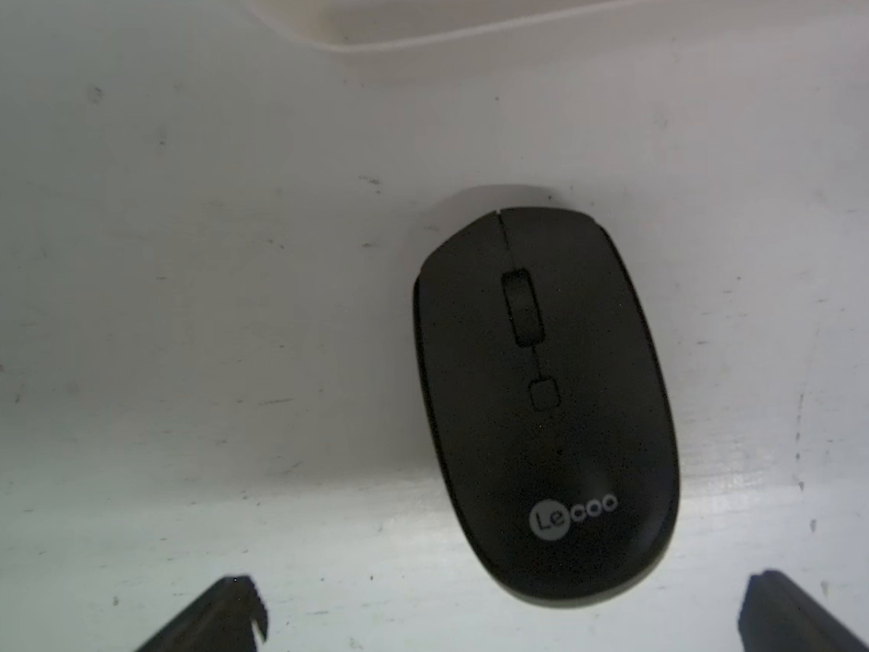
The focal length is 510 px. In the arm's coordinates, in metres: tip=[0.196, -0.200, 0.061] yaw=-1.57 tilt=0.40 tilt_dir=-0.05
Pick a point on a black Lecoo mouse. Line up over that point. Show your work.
Black Lecoo mouse: at (545, 404)
Where the gripper would land: (503, 520)
Error right in the picture ≈ 0.010 m
Error up in the picture ≈ 0.027 m
Picture right, in the arm's axes = (cos(yaw), sin(yaw)) = (cos(-1.57), sin(-1.57)) = (0.001, -1.000)
Picture up, in the arm's axes = (-sin(yaw), cos(yaw)) = (1.000, 0.001)
Move = error right × picture right + error up × picture up = 0.010 × (0.001, -1.000) + 0.027 × (1.000, 0.001) = (0.027, -0.010) m
Goal = tip + move = (0.196, -0.200) + (0.027, -0.010) = (0.223, -0.210) m
Distance to move = √(0.027² + (-0.010)²) = 0.029 m
Lined up already (within 0.02 m)? 0.029 ≥ 0.02, so no
